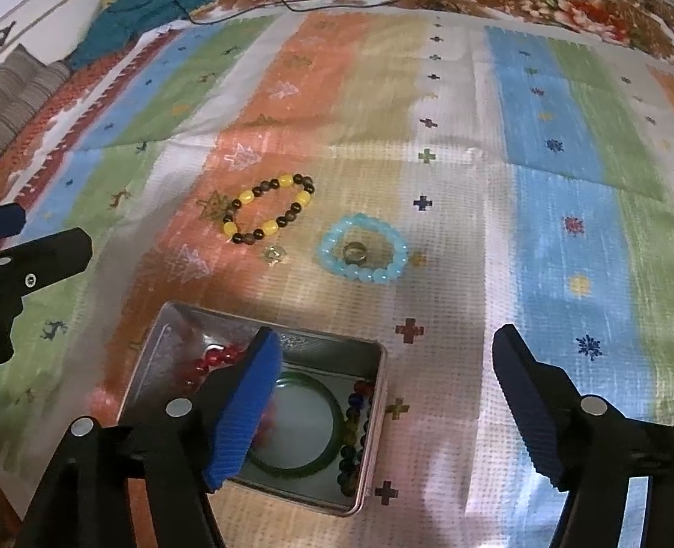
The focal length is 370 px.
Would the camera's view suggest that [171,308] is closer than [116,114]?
Yes

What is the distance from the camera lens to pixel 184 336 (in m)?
0.23

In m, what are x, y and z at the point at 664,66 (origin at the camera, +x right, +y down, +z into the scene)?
(0.641, -0.408, 0.426)

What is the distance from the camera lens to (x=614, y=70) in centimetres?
41.7

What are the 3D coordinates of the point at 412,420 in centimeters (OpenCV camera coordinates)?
(4.5, 9.4, 21.9)

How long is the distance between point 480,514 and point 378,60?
518 mm

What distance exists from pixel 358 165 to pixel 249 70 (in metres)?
0.27

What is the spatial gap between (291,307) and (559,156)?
12.07 inches

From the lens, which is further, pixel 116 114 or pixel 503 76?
pixel 116 114

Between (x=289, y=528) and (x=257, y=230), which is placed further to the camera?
(x=257, y=230)

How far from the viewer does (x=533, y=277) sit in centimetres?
26.2

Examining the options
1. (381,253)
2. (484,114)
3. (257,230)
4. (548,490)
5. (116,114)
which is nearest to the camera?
(548,490)

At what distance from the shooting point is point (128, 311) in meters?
0.28

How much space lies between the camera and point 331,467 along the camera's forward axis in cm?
21.1

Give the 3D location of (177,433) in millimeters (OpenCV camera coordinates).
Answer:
(-37, 36, 72)

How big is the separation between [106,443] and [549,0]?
0.92 meters

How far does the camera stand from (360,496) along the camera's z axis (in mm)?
143

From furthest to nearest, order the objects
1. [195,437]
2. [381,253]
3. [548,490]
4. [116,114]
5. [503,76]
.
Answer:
[116,114]
[503,76]
[381,253]
[548,490]
[195,437]

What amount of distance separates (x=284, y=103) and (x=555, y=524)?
1.606 feet

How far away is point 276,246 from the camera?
0.31 meters

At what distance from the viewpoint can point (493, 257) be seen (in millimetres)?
273

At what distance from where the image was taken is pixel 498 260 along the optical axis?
0.891 feet

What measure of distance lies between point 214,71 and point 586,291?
557 millimetres
